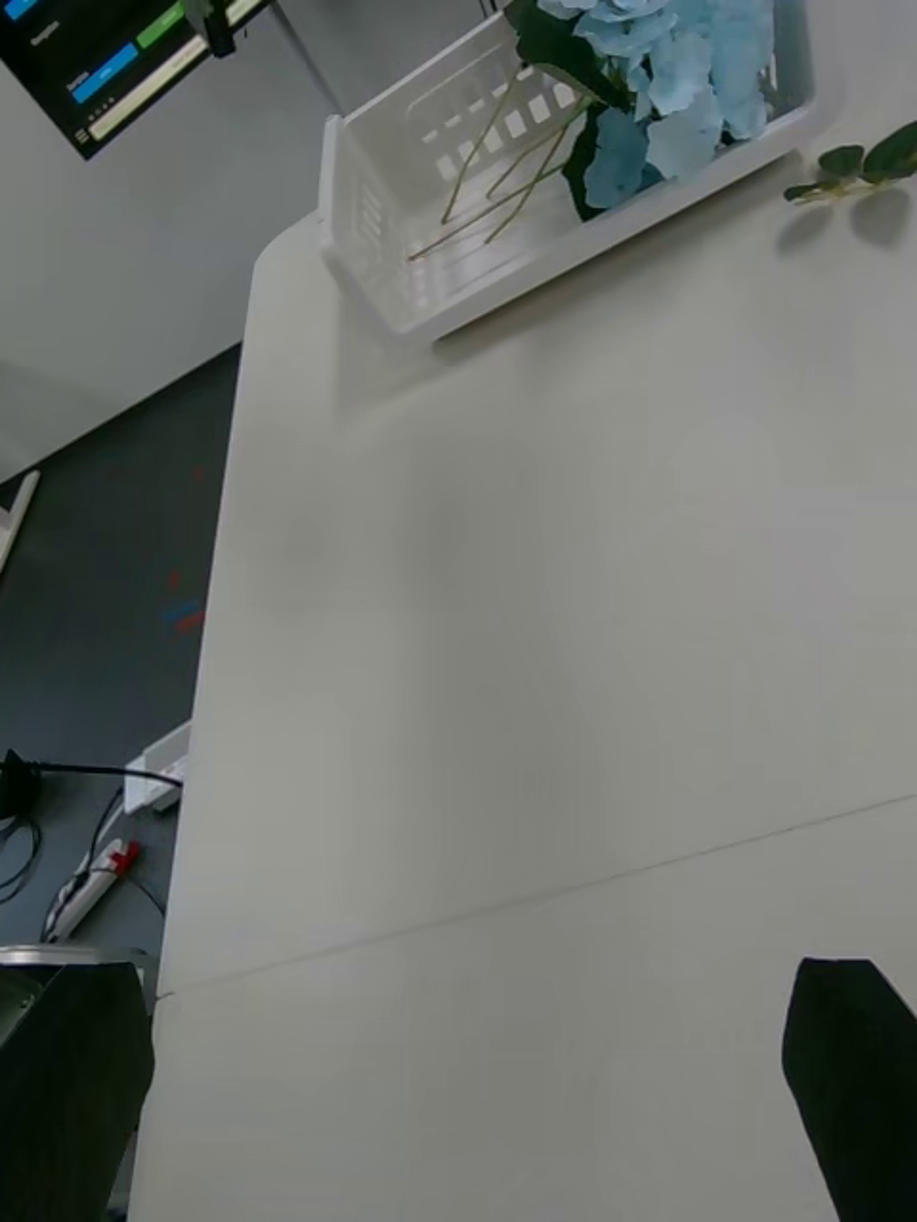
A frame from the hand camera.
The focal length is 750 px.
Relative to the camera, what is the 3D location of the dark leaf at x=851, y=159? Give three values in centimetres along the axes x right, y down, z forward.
26.6, -30.1, 49.1
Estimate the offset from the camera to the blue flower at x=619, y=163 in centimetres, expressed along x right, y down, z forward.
12.1, -31.9, 52.6
